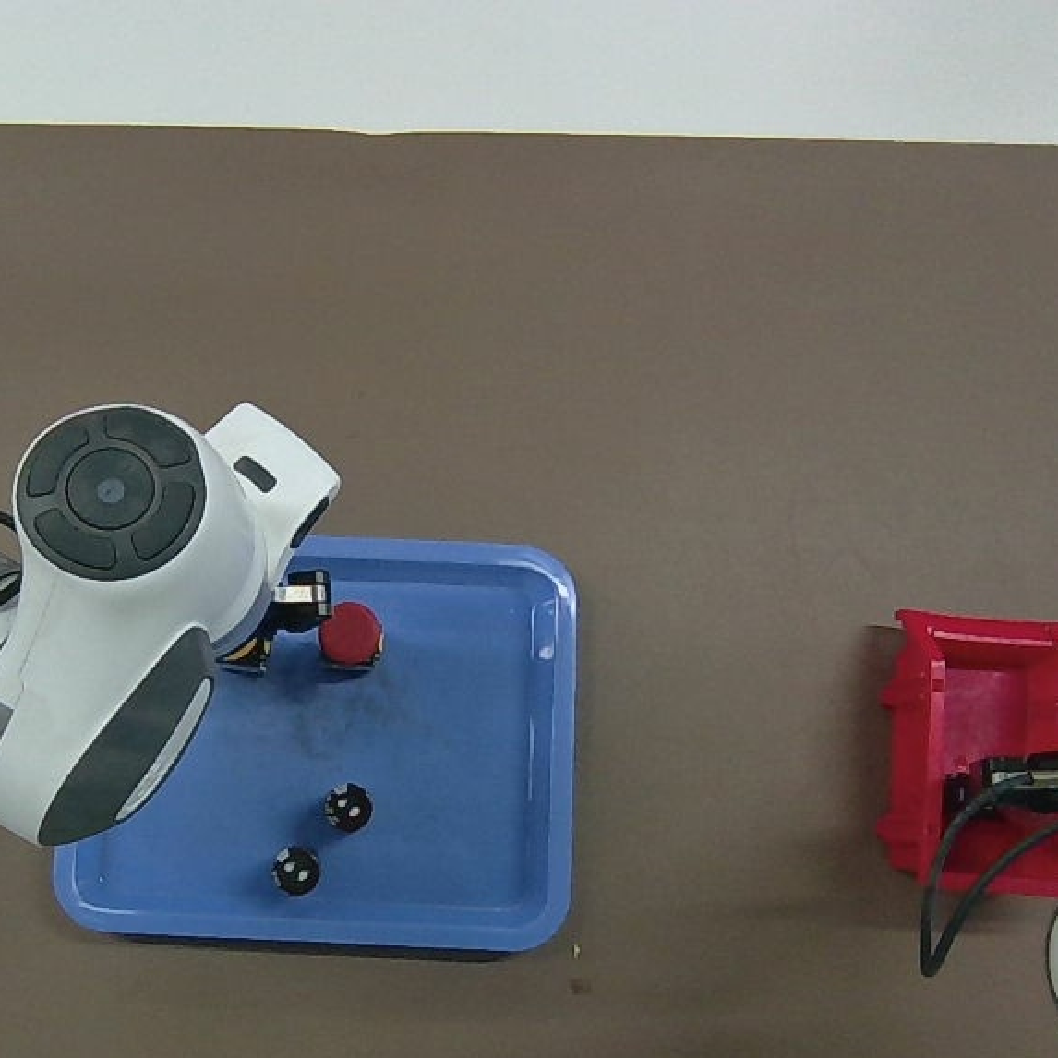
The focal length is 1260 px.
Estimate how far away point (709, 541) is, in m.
0.873
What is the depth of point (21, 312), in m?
0.888
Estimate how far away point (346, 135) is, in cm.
89.7
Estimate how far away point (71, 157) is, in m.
0.891
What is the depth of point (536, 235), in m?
0.893
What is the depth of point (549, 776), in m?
0.827
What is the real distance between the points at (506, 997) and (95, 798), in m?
0.433
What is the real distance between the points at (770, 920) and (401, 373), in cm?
44.7
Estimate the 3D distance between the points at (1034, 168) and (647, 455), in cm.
34.6
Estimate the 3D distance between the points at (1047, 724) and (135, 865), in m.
0.604
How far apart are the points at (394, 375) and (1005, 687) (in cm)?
46.4
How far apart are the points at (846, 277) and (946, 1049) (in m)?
0.529
